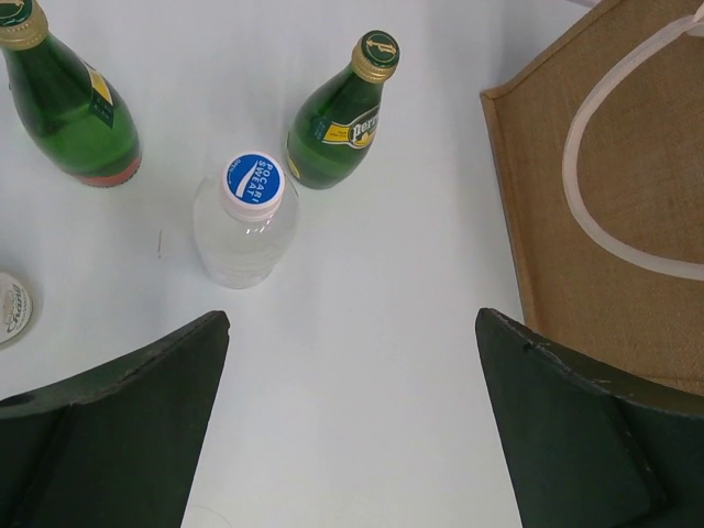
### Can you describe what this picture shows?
A gripper with two dark fingers hovers over a white surface holding two green glass bottles, a clear bottle with a blue and white cap, part of a white round item at the left edge, and a brown woven bag with a pale handle.

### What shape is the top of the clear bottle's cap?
The top of the cap is round.

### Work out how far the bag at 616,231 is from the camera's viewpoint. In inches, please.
13.7

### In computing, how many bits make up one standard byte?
Eight bits

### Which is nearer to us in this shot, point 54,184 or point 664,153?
point 664,153

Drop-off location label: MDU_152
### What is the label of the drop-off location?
MDU_152

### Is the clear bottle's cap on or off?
The clear bottle has its cap on.

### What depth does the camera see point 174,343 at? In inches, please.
4.3

